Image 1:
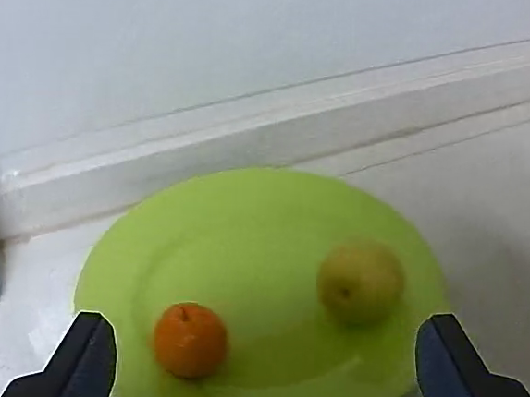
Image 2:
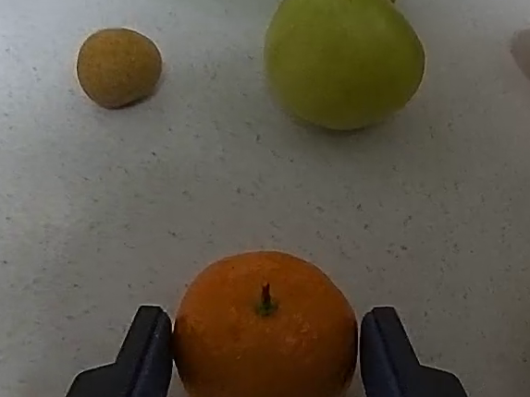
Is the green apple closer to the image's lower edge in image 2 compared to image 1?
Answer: No
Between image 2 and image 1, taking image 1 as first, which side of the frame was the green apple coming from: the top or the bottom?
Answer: The bottom
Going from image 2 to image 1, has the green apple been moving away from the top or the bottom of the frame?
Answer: The top
